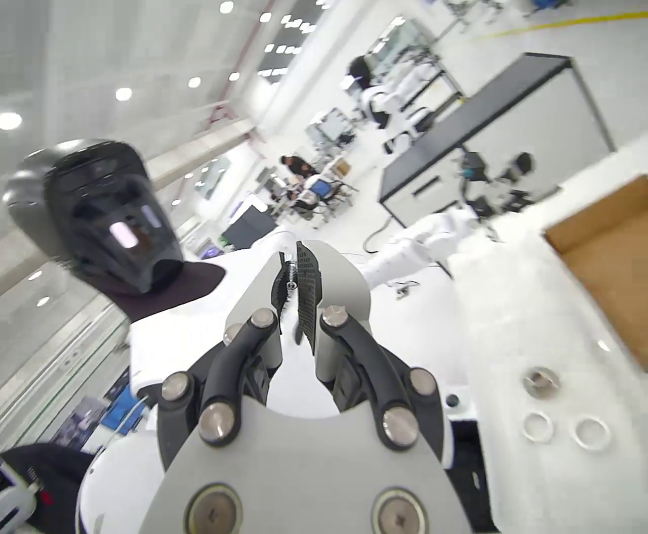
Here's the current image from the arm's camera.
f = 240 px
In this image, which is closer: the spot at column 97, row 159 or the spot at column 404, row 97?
The nearer one is the spot at column 97, row 159.
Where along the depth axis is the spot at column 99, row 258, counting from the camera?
It's about 31.2 cm away.
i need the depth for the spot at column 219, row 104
Approximately 616.8 cm.
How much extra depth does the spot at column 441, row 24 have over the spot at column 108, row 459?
458.0 cm, approximately.
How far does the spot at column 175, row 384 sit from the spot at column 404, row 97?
Around 205.4 cm, point to point.
